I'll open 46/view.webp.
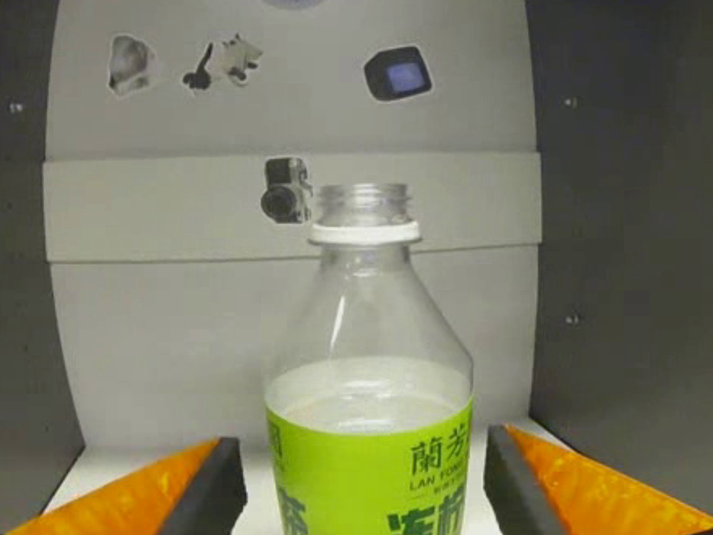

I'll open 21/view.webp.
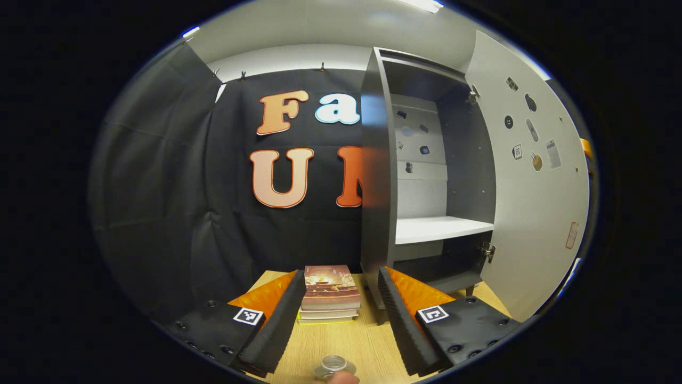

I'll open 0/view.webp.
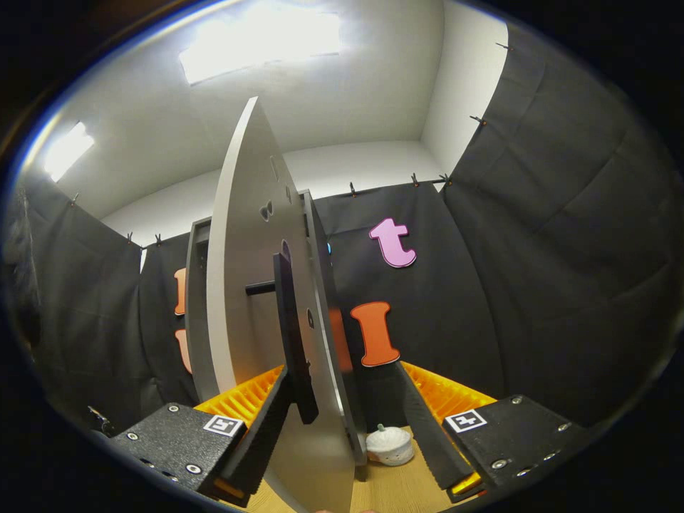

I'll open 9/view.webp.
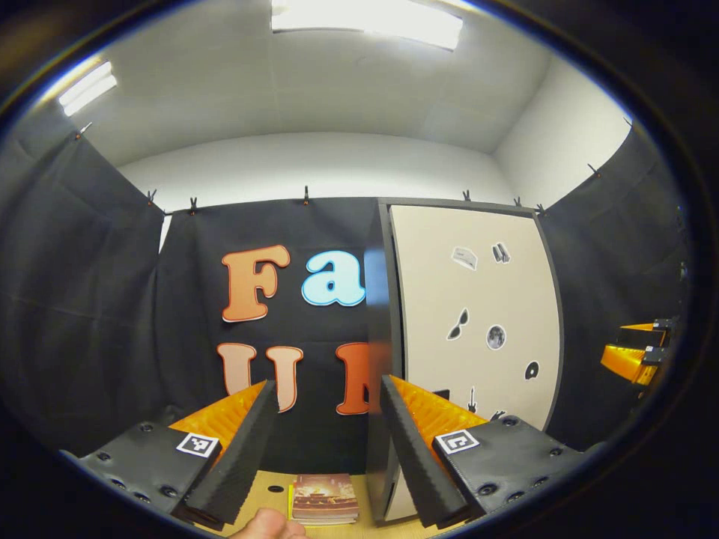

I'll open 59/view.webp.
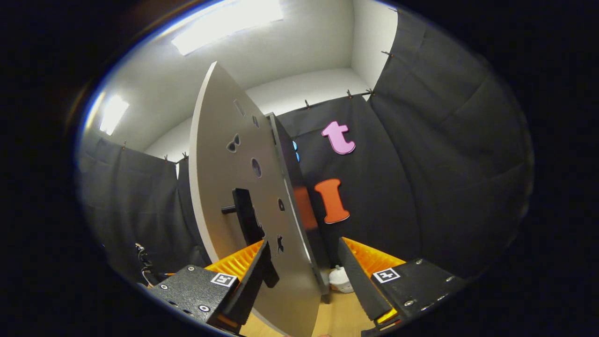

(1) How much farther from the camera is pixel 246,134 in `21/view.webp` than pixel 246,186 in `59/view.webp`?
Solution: 548mm
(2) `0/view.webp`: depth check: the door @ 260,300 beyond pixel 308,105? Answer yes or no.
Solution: no
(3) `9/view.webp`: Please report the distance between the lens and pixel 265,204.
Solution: approximately 981mm
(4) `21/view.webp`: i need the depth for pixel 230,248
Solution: approximately 729mm
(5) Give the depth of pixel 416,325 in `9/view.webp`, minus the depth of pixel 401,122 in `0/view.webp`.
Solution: -1283mm
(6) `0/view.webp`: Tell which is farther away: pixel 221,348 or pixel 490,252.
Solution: pixel 490,252
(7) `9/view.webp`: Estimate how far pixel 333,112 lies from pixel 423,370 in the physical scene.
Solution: approximately 2183mm
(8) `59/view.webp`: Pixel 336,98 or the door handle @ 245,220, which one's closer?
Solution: the door handle @ 245,220
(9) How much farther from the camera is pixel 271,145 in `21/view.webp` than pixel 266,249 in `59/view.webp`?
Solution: 626mm
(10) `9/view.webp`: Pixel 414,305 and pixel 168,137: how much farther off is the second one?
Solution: approximately 1071mm
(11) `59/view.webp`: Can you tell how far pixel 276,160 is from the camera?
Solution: approximately 397mm
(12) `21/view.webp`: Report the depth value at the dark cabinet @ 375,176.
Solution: approximately 458mm
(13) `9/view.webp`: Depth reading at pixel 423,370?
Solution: approximately 324mm
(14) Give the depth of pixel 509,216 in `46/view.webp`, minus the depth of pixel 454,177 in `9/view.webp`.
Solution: -1535mm
